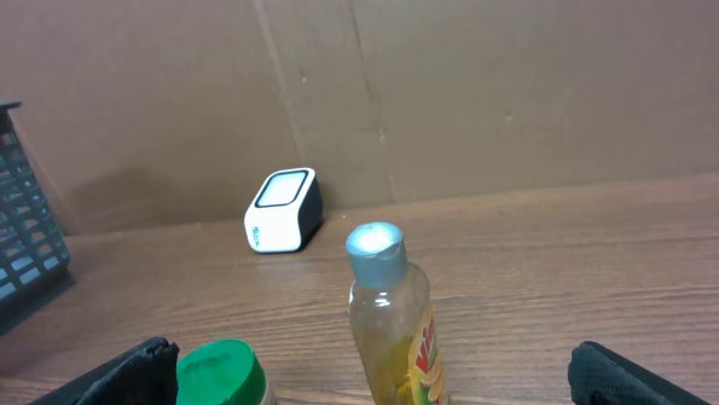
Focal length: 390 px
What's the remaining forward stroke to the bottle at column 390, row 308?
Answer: Approx. 9.9 cm
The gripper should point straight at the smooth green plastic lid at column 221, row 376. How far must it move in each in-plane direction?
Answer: 10.6 cm to the left, 12.9 cm down
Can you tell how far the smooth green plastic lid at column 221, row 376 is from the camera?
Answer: Approx. 25.3 cm
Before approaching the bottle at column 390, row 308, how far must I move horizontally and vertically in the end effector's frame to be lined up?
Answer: 0.4 cm to the right, 6.2 cm down
